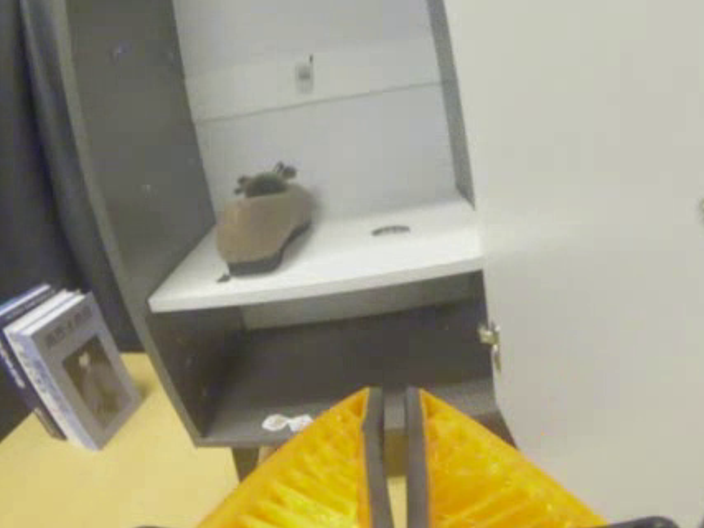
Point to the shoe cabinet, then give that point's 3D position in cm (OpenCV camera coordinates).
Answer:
(119,109), at (-24.1, -17.0, 49.5)

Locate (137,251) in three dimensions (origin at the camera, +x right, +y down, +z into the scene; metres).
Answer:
(-0.211, -0.008, 0.505)

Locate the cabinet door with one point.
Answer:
(630, 109)

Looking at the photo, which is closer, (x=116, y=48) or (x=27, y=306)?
(x=116, y=48)

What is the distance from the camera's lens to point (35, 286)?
92.3 cm

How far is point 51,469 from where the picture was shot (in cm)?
70.3

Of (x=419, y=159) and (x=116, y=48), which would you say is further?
(x=419, y=159)

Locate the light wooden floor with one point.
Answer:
[51,522]

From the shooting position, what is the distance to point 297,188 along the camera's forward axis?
0.637m

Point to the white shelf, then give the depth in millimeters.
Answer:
(333, 258), 553 millimeters

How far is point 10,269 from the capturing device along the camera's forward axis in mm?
892

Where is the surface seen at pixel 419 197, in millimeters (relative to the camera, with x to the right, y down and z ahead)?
(95, -106, 749)

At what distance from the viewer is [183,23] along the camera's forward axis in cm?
65.6

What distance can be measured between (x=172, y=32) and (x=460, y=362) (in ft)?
2.061

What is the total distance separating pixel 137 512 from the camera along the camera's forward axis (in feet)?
2.027

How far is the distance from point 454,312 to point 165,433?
503 mm

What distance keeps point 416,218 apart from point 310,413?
0.291 m

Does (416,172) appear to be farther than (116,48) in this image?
Yes

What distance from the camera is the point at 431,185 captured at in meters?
0.744

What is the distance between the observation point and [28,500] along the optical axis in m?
0.627

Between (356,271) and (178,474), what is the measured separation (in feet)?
1.533
